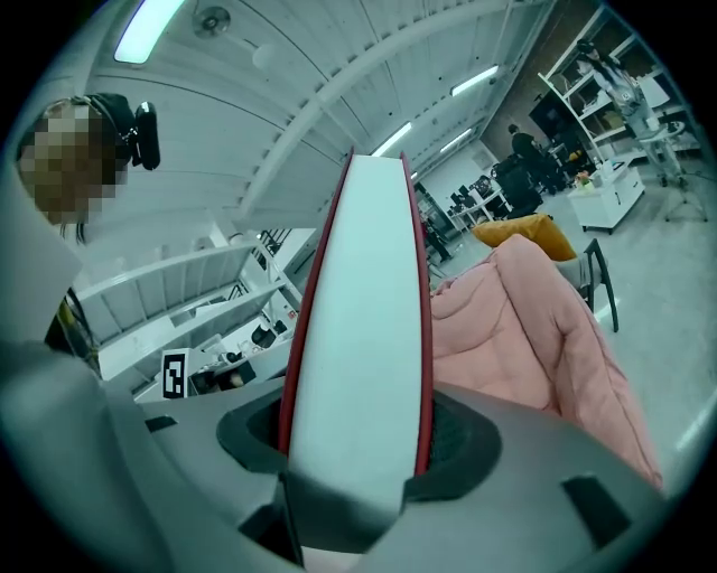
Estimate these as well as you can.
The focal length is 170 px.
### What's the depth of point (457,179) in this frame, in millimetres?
approx. 4326 millimetres

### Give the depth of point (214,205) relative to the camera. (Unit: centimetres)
approx. 160.1 centimetres

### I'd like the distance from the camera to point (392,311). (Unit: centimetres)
approx. 8.8 centimetres

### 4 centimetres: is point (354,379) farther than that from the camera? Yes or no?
yes

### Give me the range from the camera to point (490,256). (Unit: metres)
approx. 0.475 metres

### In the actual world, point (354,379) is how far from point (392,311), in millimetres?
approx. 39 millimetres

